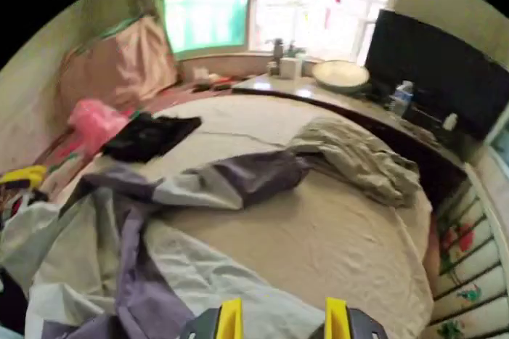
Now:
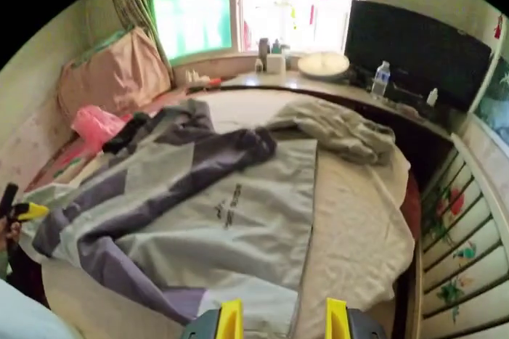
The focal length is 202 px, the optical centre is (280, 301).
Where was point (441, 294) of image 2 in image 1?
[441, 331]
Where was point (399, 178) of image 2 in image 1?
[421, 223]
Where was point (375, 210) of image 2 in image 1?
[399, 265]
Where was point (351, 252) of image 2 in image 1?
[375, 317]
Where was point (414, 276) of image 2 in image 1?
hidden
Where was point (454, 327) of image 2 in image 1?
out of view
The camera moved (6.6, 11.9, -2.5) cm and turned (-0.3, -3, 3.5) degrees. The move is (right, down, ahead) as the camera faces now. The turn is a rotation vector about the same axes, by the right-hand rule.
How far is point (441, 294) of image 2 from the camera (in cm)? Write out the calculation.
Same point in image 1: (441, 331)
Lens distortion: too large to triangulate
Depth ≈ 75.7 cm
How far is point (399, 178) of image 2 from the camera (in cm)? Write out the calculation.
Same point in image 1: (421, 223)
Lens distortion: too large to triangulate
Depth ≈ 49.9 cm
